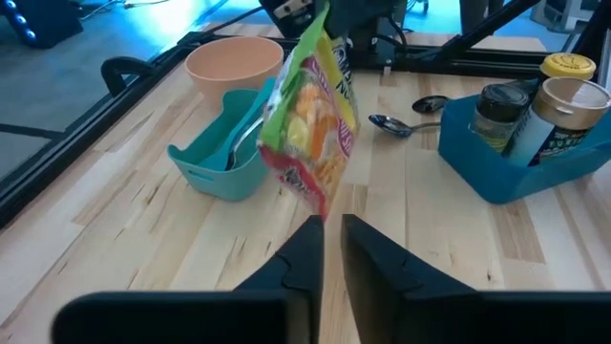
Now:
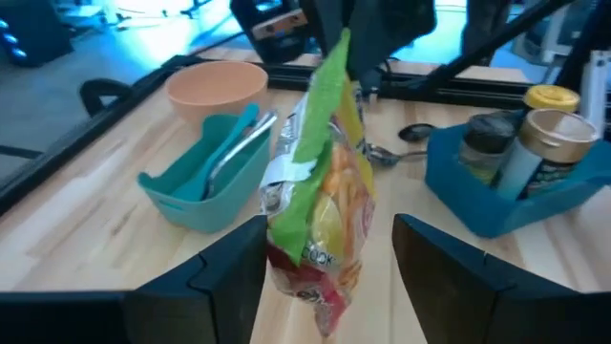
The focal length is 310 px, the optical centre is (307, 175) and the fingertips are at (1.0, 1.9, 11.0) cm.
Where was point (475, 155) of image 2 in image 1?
[489, 124]
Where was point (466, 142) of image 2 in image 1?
[479, 112]
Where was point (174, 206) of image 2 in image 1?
[202, 176]
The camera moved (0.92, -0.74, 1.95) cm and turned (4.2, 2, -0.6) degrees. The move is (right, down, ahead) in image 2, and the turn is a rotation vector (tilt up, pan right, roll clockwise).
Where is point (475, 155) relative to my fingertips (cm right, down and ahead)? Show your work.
In image 1: (489, 124)
Lens distortion: small
With the camera's turn undone = (489, 124) rotated by (-4.2, -2, 0.6) degrees = (474, 150)
Shift in y = 150 - 155 = -5 px, too small to triangulate
Depth: about 31.6 cm
Right of the camera: about 17.3 cm
Down from the camera: about -2.0 cm
Offset = (right, down, depth) - fingertips = (17.3, -2.0, 31.6) - (1.0, 1.9, 11.0) = (16.3, -3.9, 20.6) cm
Between the fingers? no
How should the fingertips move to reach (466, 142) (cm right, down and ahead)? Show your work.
In image 1: (479, 112)
Lens distortion: small
With the camera's turn undone = (479, 112) rotated by (-4.2, -2, 0.6) degrees = (464, 138)
Shift in y = 138 - 142 = -4 px, too small to triangulate
Depth: about 32.0 cm
Right of the camera = (x - centre x) * depth / focal length = (466 - 307) * 32.0 / 310 = 16.4 cm
Down from the camera = (y - centre y) * depth / focal length = (142 - 175) * 32.0 / 310 = -3.4 cm
Offset = (right, down, depth) - fingertips = (16.4, -3.4, 32.0) - (1.0, 1.9, 11.0) = (15.4, -5.3, 21.0) cm
Between the fingers? no
